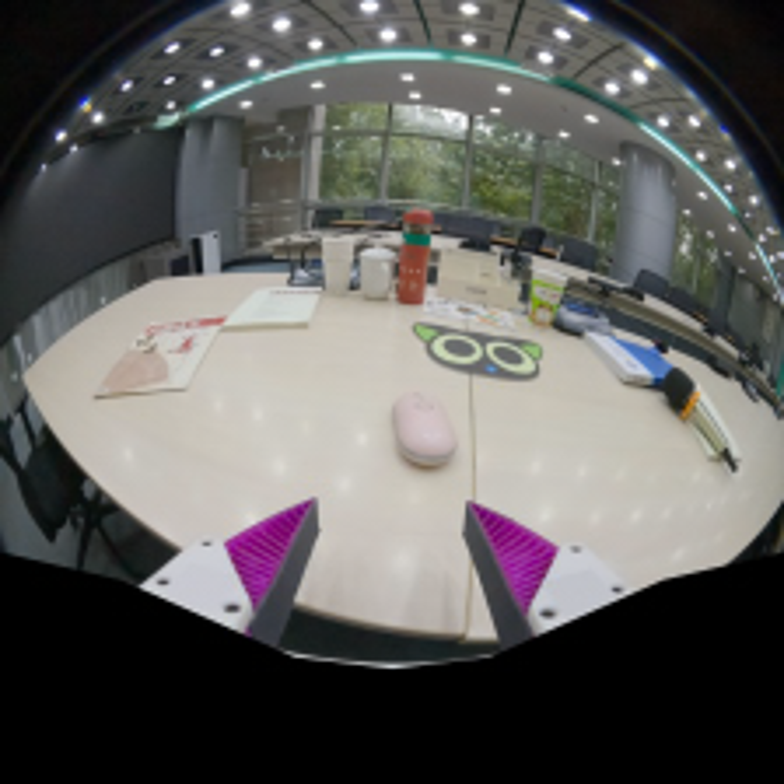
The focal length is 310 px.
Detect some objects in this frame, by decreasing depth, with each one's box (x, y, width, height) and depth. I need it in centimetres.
- black office chair: [500, 228, 46, 42]; 275.1 cm
- beige box: [438, 248, 84, 60]; 74.7 cm
- white cup: [322, 238, 32, 60]; 64.4 cm
- white mug: [360, 248, 36, 50]; 63.7 cm
- white notebook: [224, 287, 98, 42]; 60.0 cm
- red bottle: [399, 210, 35, 94]; 58.7 cm
- blue book: [584, 332, 88, 56]; 49.9 cm
- cartoon cat mouse pad: [413, 322, 129, 60]; 49.6 cm
- red and white booklet: [94, 315, 130, 84]; 41.3 cm
- pink computer mouse: [392, 392, 66, 74]; 28.4 cm

